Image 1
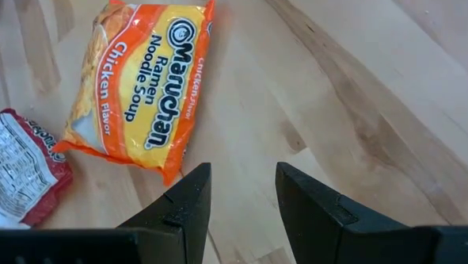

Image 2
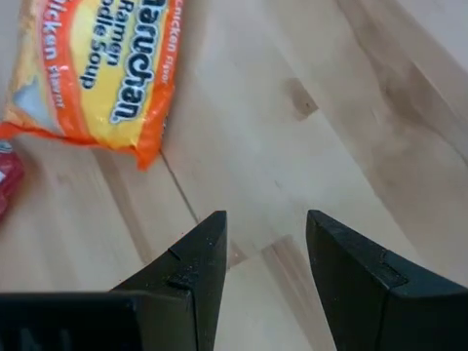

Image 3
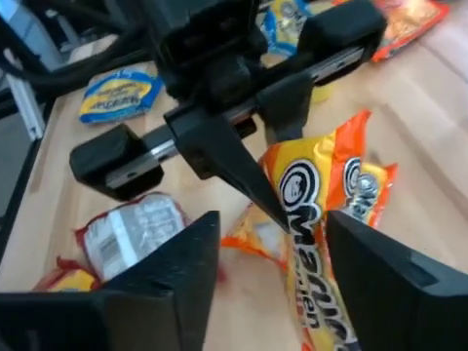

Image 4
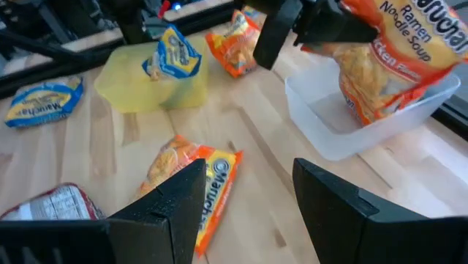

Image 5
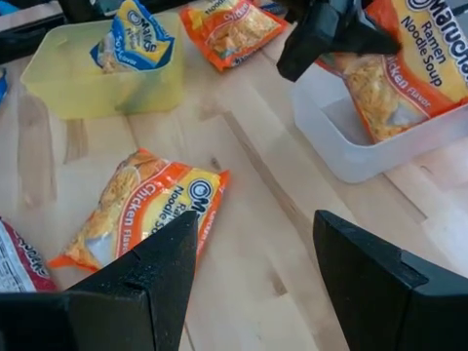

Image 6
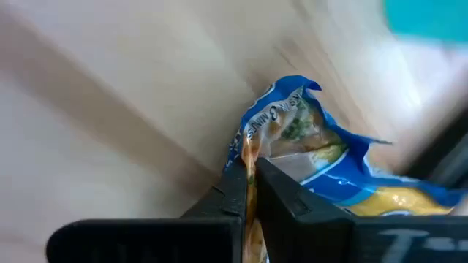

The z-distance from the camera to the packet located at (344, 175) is 13.0 cm.
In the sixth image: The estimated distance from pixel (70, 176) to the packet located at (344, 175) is 13.3 cm.
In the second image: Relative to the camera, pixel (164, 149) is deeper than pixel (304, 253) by 3.5 cm.
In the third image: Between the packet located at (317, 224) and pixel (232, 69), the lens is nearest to the packet located at (317, 224).
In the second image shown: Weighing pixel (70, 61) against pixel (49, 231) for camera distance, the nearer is pixel (70, 61).
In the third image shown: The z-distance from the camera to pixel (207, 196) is 35.2 cm.
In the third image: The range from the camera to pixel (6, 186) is 197.5 cm.
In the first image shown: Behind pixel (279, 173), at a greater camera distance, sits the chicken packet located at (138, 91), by 7.6 cm.
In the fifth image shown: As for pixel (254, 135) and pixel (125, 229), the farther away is pixel (254, 135).
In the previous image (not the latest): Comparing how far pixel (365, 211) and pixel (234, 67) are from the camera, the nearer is pixel (365, 211).
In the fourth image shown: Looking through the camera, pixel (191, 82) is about 38.2 cm away.
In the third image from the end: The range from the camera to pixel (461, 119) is 30.7 cm.
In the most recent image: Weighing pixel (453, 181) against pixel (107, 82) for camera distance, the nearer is pixel (107, 82).
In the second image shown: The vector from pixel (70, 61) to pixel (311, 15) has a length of 12.8 cm.
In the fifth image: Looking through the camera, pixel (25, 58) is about 52.4 cm away.
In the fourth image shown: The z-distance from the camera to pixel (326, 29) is 23.3 cm.
